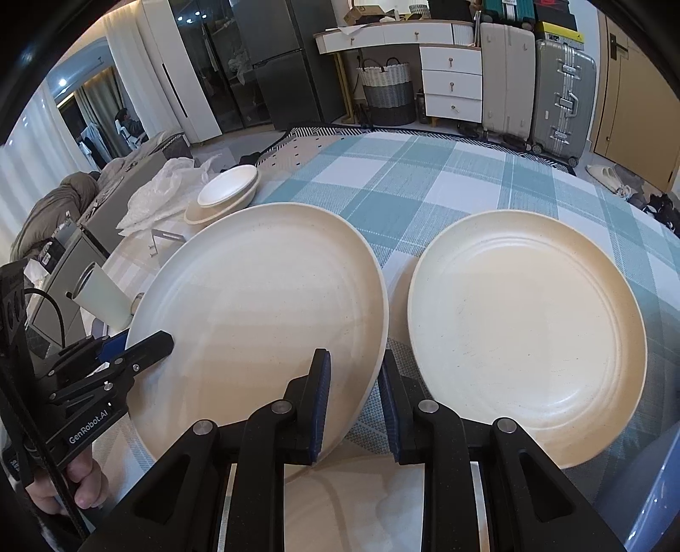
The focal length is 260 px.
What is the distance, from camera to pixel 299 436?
67 millimetres

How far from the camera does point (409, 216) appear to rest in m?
0.252

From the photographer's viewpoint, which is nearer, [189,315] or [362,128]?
[189,315]

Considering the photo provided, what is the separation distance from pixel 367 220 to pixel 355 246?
10.3cm

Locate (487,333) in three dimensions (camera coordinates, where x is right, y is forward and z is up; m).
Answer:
(0.096, 0.166, -0.028)

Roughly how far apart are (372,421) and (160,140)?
1.868 metres

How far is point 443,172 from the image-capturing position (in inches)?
11.43

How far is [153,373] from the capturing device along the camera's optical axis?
14.7 centimetres

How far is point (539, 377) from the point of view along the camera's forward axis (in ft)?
0.450

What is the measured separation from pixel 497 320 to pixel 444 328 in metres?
0.042

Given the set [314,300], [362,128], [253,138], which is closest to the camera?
[314,300]

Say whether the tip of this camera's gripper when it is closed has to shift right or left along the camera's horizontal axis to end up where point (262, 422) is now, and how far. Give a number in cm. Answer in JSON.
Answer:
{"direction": "left", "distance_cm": 2.8}

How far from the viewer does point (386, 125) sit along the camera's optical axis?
1602 millimetres

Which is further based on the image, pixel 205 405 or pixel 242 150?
pixel 242 150

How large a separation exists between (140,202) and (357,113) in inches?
69.42

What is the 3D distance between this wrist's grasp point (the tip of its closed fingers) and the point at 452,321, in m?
0.088

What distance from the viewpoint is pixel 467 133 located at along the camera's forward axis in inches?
53.63

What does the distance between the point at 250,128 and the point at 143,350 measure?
2.907 metres

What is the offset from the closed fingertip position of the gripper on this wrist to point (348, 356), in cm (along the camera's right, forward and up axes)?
(-0.3, 1.9, 0.0)

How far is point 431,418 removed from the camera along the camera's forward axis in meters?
0.071

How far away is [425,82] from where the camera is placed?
1216mm

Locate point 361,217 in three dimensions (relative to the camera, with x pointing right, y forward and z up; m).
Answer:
(0.009, 0.265, 0.079)

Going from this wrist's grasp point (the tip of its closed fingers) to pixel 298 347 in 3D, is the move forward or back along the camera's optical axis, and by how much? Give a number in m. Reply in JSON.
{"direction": "forward", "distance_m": 0.038}

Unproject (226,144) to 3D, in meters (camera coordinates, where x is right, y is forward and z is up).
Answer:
(-1.334, 2.188, 1.573)

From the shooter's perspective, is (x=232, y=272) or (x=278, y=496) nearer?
(x=278, y=496)

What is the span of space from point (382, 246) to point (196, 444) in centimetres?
21.1

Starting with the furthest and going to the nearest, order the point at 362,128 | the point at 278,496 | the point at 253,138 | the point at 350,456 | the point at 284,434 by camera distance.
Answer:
1. the point at 253,138
2. the point at 362,128
3. the point at 350,456
4. the point at 284,434
5. the point at 278,496
